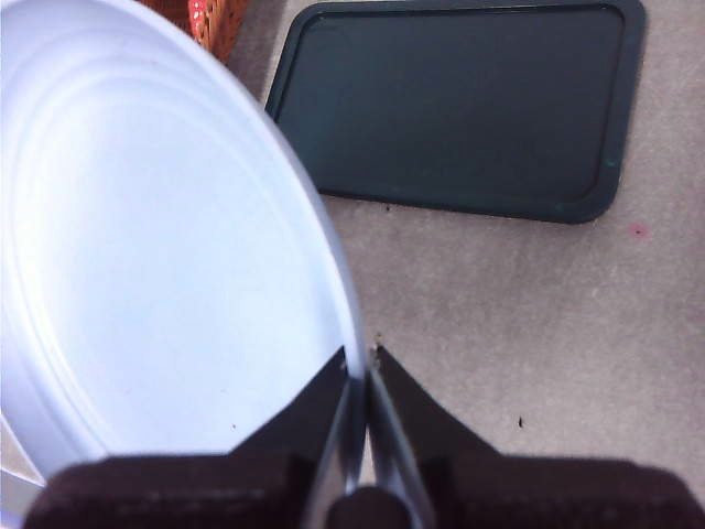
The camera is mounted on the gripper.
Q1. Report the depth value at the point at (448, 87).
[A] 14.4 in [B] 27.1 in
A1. A

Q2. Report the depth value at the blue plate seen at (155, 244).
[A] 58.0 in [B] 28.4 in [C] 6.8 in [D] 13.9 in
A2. C

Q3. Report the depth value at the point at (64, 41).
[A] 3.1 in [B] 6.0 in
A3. B

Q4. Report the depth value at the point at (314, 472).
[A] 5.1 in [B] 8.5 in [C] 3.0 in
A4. C

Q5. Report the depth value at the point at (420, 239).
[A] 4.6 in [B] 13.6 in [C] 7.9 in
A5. B

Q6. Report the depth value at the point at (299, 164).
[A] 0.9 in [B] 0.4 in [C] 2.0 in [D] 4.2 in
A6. D

